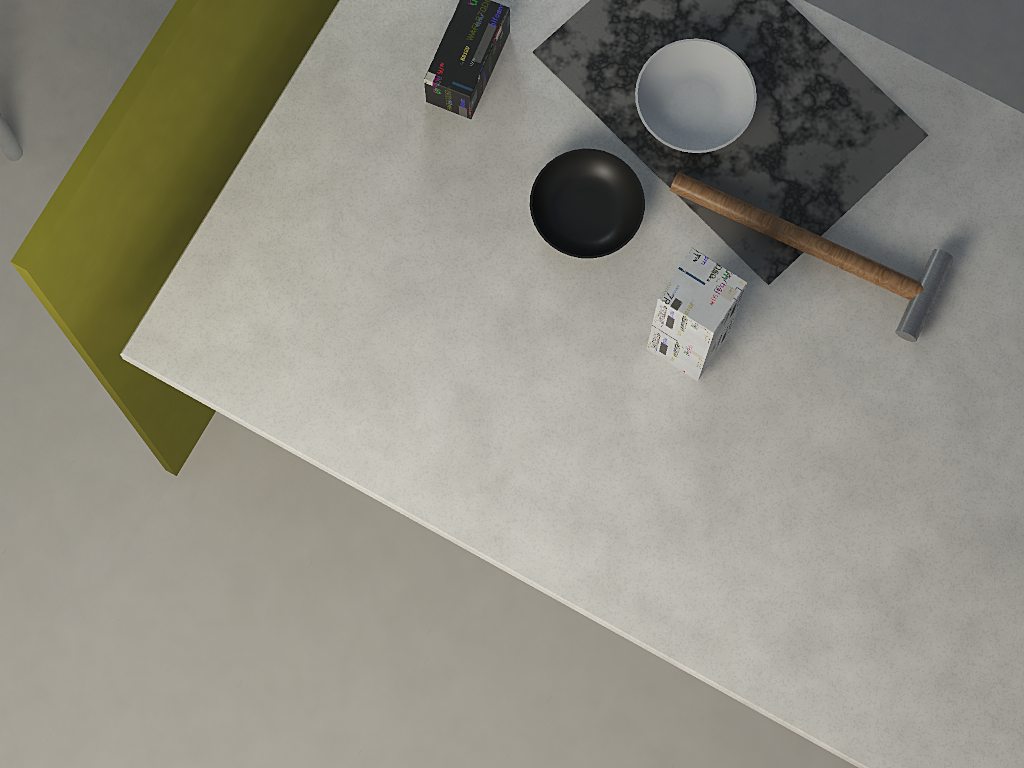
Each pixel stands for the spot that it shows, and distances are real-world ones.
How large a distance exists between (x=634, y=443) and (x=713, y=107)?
0.422 meters

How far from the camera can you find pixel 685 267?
2.485 m

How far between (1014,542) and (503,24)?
846 mm

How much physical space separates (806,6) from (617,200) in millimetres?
340

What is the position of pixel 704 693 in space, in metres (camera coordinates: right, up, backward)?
(0.285, -0.459, -3.408)

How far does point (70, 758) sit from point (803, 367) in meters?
1.342

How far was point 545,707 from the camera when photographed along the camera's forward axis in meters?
3.403

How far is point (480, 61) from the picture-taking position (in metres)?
2.691

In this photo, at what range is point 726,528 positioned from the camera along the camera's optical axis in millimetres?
2638

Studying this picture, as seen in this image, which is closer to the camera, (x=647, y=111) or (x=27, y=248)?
(x=27, y=248)

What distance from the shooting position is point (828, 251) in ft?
8.817

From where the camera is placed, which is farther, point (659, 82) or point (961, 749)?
point (659, 82)

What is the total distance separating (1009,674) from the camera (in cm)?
259.9

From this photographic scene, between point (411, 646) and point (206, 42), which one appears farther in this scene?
point (411, 646)

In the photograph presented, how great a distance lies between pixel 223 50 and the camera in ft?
8.701

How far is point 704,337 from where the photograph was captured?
8.204 feet

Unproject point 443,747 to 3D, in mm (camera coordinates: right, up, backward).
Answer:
(-101, -536, -3389)
